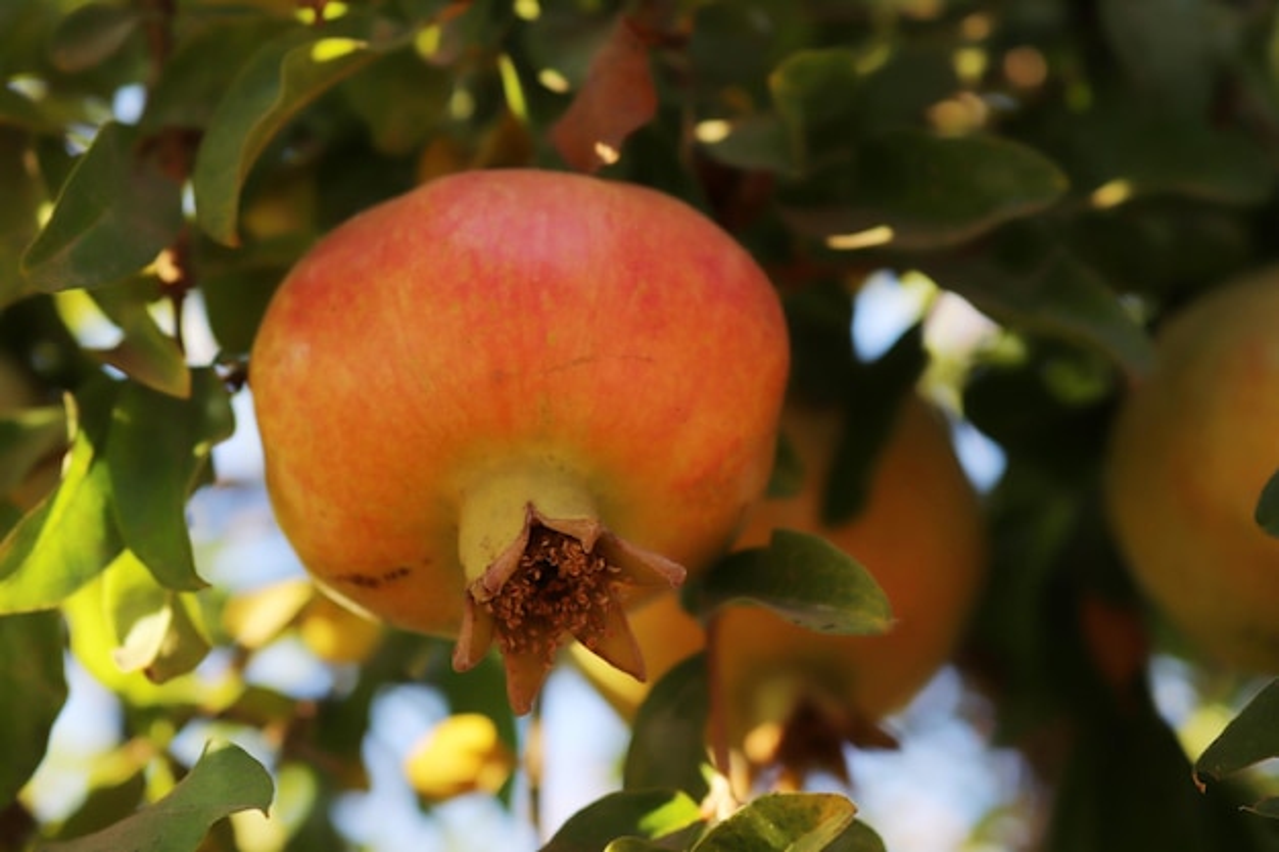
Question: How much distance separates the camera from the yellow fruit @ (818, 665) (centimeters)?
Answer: 54.5 cm

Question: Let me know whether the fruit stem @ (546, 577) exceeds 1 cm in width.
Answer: yes

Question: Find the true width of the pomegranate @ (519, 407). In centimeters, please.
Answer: 8.2 cm

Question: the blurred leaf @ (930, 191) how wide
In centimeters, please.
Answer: 2.0 cm

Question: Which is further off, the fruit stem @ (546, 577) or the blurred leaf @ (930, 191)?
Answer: the blurred leaf

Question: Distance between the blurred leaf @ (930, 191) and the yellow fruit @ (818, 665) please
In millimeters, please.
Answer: 108 mm

